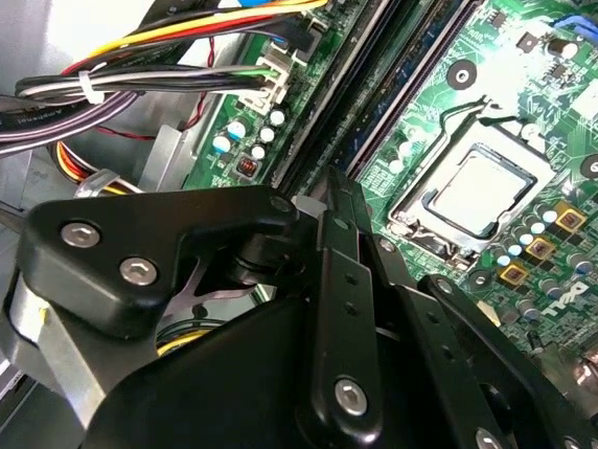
**Question:** If I'm looking through this camera, how far away is point column 45, row 155?
(A) 9.1 centimeters (B) 17.0 centimeters (C) 2.6 centimeters (D) 4.9 centimeters
**Answer:** B

**Question:** camera to point column 325, row 272 distance pls
(A) 13.7 centimeters (B) 29.4 centimeters (C) 20.0 centimeters (D) 9.3 centimeters
**Answer:** D

**Question:** With point column 207, row 197 as zero, what's the depth of point column 400, row 146?
(A) 15.0 centimeters (B) 7.8 centimeters
**Answer:** B

